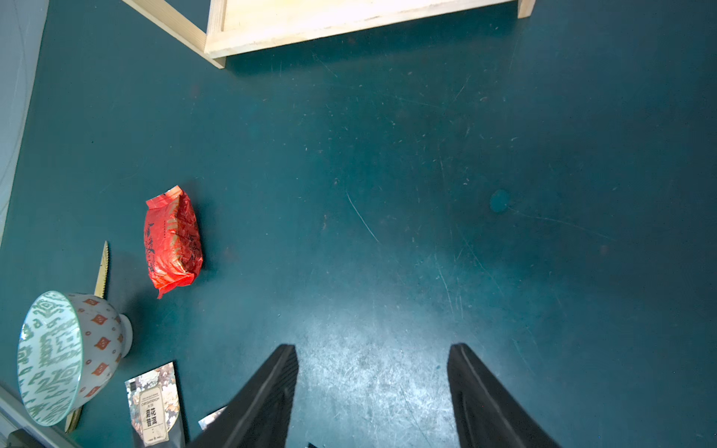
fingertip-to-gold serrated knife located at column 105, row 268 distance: 0.40 meters
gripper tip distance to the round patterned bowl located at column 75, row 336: 0.31 meters
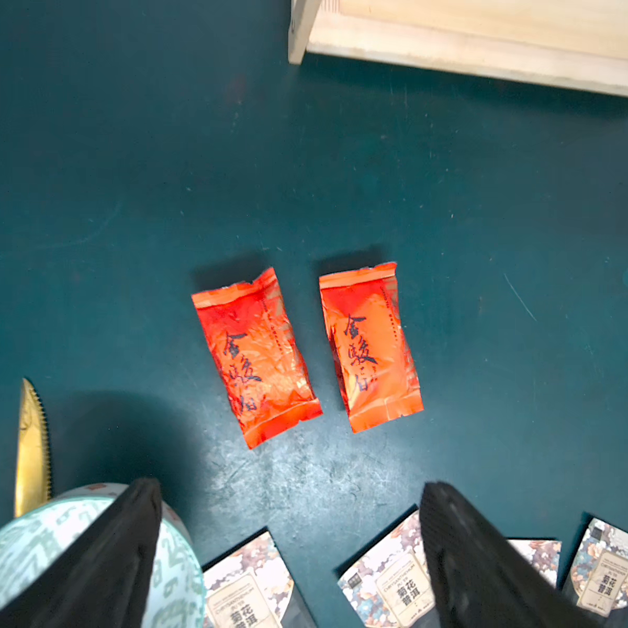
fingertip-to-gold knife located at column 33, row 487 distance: 0.21 meters
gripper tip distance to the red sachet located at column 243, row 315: 0.13 meters
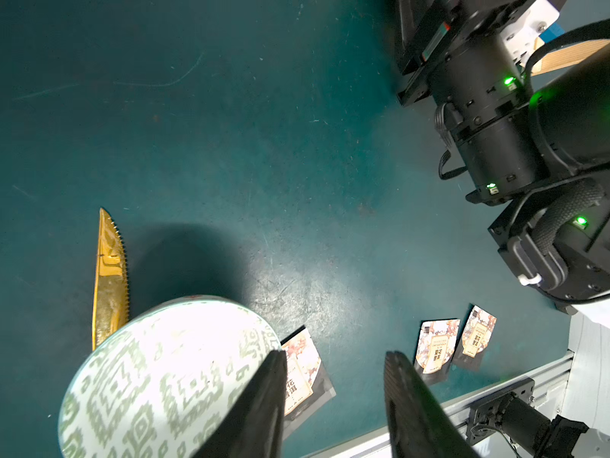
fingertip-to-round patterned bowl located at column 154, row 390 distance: 0.17 meters
